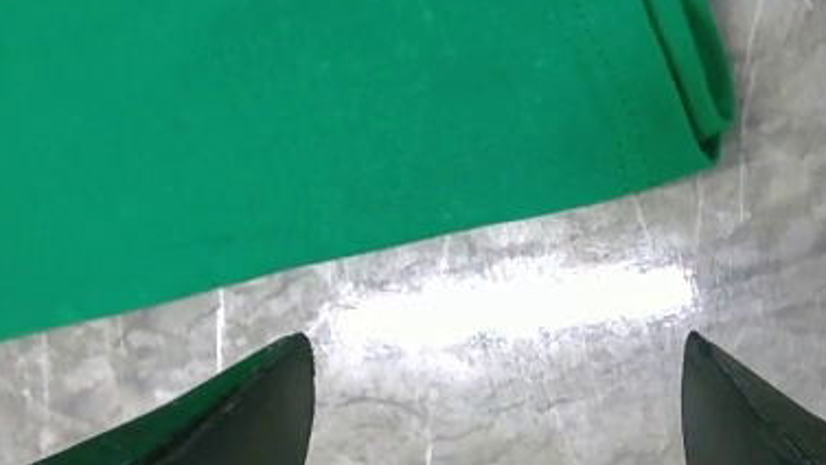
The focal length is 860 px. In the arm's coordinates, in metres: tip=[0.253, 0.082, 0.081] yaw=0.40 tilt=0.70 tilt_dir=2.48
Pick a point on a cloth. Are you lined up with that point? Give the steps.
Cloth: at (182, 14)
Going straight down, the gripper lands at: (618, 251)
Gap right in the picture ≈ -0.124 m
Gap up in the picture ≈ 0.058 m
Picture right, in the arm's axes = (cos(yaw), sin(yaw)) = (cos(0.40), sin(0.40)) = (0.921, 0.389)
Picture up, in the arm's axes = (-sin(yaw), cos(yaw)) = (-0.389, 0.921)
Move = gap right × picture right + gap up × picture up = -0.124 × (0.921, 0.389) + 0.058 × (-0.389, 0.921) = (-0.137, 0.005) m
Target = tip + move = (0.253, 0.082) + (-0.137, 0.005) = (0.116, 0.087) m
Distance to move = √((-0.137)² + 0.005²) = 0.137 m
Lined up (within 0.02 m)? 0.137 ≥ 0.02, so no
